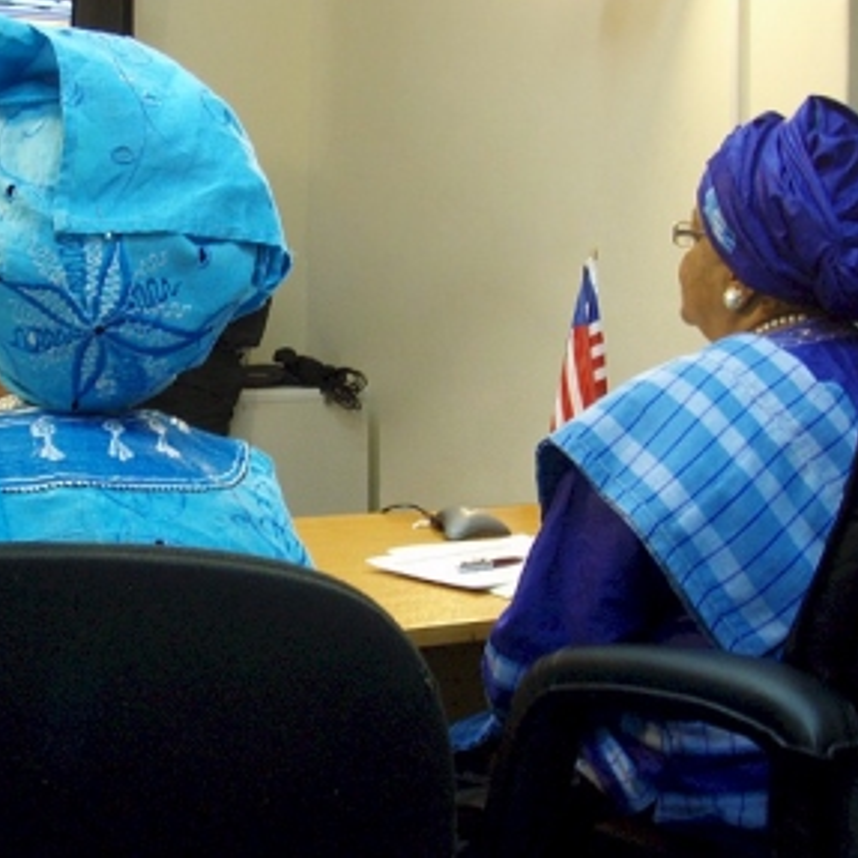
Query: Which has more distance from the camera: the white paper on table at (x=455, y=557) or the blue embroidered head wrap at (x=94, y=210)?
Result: The white paper on table.
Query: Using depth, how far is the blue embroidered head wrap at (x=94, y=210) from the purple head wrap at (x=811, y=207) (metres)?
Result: 1.034 m.
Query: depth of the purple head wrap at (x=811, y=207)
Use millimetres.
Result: 2655 mm.
